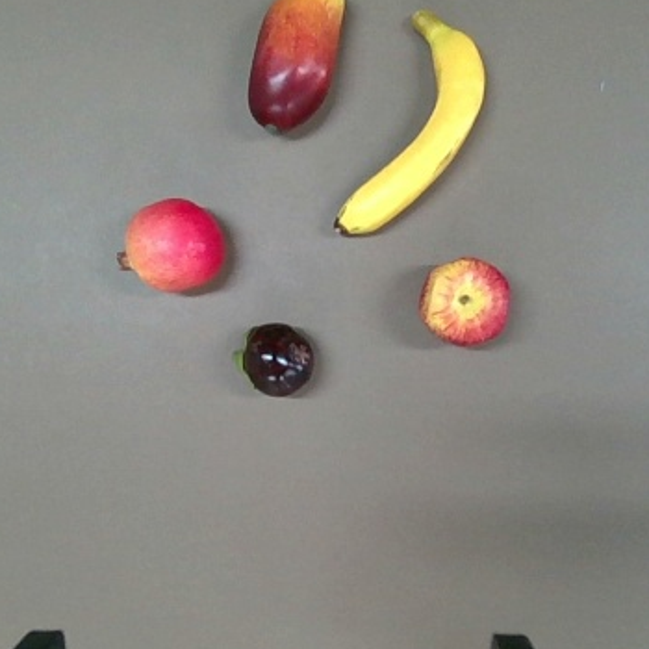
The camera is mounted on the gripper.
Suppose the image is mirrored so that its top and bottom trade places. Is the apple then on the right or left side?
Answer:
right
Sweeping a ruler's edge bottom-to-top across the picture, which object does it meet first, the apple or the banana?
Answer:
the apple
